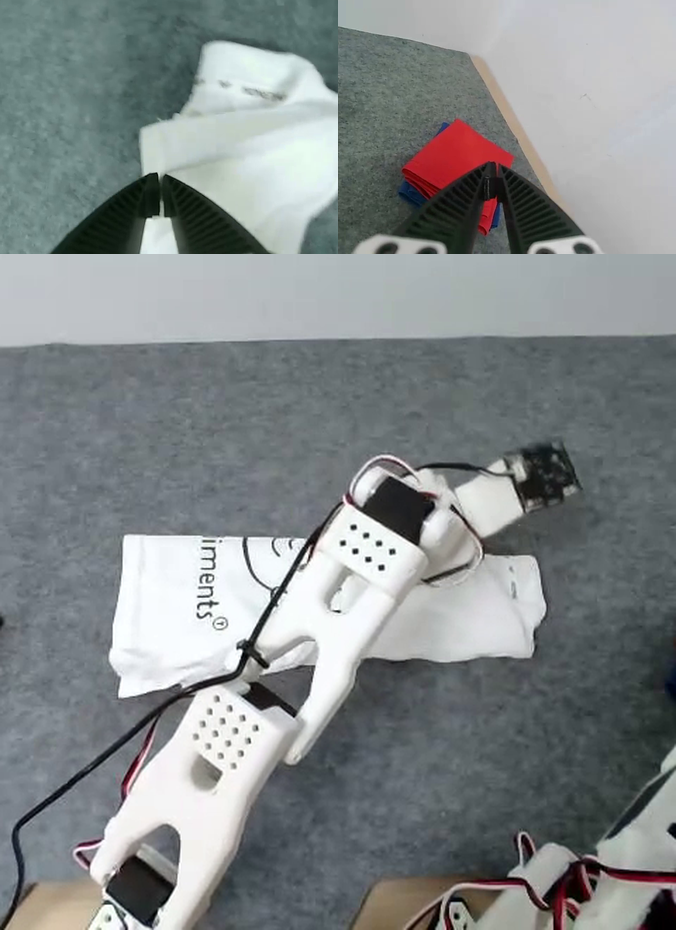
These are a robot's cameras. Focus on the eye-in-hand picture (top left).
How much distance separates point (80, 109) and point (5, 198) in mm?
102

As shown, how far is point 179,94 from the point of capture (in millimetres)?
184

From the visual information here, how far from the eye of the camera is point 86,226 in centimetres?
9.3

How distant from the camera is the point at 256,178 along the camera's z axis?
0.467 ft

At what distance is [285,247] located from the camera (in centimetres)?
14.5

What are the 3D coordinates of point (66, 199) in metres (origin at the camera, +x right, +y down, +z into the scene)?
(-0.078, 0.055, 0.211)

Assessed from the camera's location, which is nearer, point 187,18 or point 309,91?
point 309,91

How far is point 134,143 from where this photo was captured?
7.66 inches

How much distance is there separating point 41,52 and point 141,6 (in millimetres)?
87

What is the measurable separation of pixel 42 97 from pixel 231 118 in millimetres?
152

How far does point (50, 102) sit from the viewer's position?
217 millimetres

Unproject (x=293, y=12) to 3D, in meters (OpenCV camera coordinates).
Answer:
(0.073, -0.067, 0.163)

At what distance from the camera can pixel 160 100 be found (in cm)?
18.9

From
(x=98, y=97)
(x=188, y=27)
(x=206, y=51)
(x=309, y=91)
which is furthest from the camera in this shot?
(x=98, y=97)

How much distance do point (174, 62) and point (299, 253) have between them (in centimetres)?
14.1

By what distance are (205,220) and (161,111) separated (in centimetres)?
10.2

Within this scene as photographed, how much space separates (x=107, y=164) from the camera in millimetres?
201

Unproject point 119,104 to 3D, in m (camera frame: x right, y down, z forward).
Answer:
(-0.035, -0.016, 0.198)

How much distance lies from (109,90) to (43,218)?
113 millimetres

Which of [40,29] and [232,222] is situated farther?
[40,29]

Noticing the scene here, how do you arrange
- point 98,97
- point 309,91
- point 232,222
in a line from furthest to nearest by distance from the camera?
point 98,97 → point 309,91 → point 232,222

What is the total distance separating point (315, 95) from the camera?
5.46 inches

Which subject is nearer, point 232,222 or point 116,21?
point 232,222
